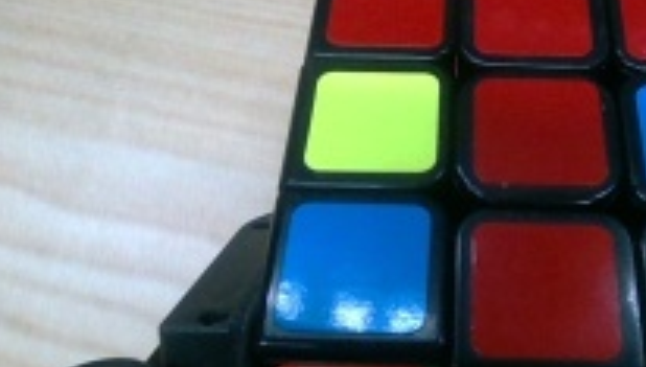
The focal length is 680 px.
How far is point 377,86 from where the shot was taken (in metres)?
0.08

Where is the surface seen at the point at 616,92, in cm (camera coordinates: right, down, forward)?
(3.4, -1.1, 7.4)

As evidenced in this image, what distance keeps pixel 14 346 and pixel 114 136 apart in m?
0.05

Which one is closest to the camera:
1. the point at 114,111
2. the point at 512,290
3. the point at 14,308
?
the point at 512,290

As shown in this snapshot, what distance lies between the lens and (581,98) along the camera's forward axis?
7.3 centimetres

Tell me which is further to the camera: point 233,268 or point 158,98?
point 158,98

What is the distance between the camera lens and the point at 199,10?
19.7cm

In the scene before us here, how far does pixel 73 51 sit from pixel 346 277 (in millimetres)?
148

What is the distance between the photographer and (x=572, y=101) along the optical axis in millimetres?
73

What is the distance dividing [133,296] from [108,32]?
7.8 centimetres

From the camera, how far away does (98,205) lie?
16.5cm

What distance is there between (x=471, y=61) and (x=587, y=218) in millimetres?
24

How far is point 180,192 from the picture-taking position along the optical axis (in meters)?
0.16

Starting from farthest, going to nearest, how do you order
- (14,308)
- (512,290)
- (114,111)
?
(114,111) > (14,308) > (512,290)

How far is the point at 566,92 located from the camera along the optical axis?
0.07m

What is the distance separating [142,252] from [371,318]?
102 millimetres

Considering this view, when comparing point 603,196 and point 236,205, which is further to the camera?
point 236,205

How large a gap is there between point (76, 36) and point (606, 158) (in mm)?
161

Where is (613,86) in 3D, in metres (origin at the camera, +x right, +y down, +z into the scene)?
(0.034, -0.011, 0.075)

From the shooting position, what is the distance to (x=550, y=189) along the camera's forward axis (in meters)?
0.07

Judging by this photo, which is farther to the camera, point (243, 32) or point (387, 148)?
point (243, 32)

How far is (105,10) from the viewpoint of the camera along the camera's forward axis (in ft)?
0.66

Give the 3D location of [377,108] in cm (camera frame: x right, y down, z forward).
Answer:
(0.6, -0.8, 7.7)
